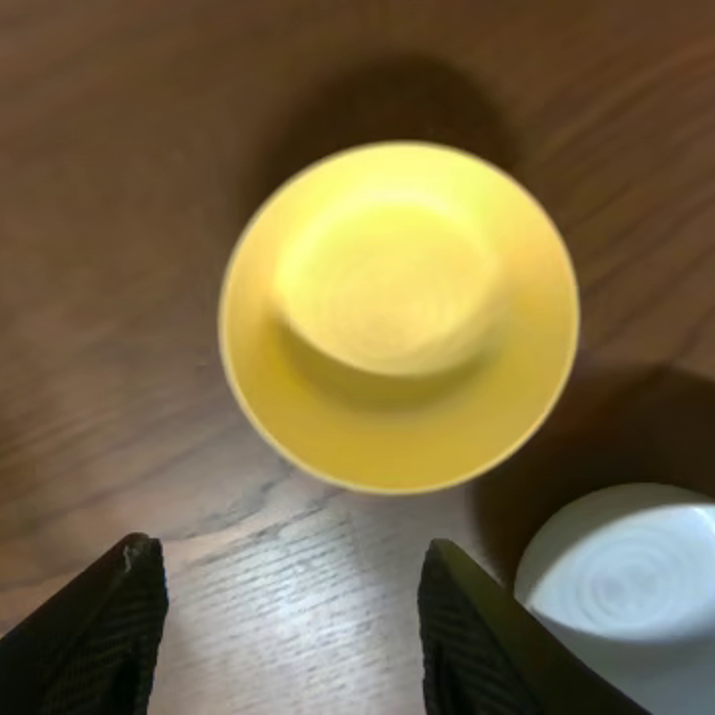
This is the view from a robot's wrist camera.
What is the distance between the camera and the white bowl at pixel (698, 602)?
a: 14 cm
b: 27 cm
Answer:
b
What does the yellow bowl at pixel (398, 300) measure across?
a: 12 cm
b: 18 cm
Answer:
a
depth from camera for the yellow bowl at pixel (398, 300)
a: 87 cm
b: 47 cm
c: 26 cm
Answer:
c
